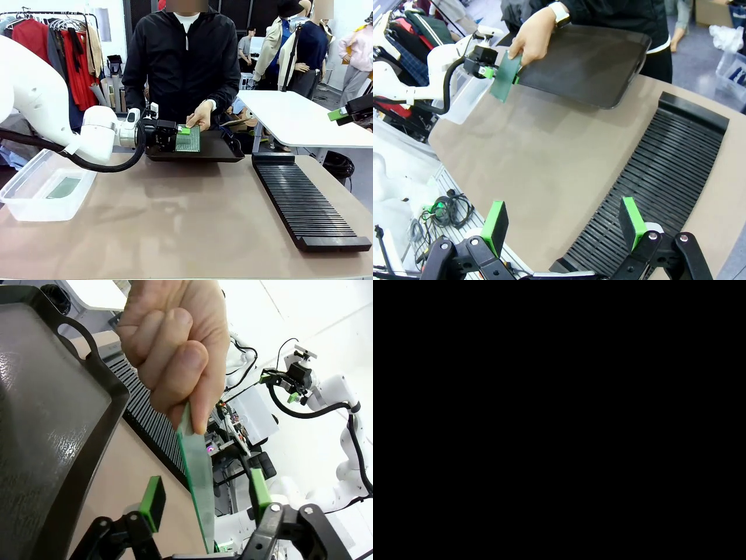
> the depth at the point at 352,513?
(A) 95cm (B) 189cm
(B)
> How long would a straight line from the point at 352,513 to the point at 233,408 be?
(A) 123cm (B) 355cm (C) 209cm
(C)
> is the point at 237,301 nearer to camera compared to the point at 265,420
(A) Yes (B) No
(B)
> Guess how far the point at 288,495 is from the lens.
(A) 32cm (B) 22cm (C) 46cm (D) 68cm
(D)
> Could you estimate how far the point at 151,441 is from the camera?
(A) 33cm (B) 49cm
(B)
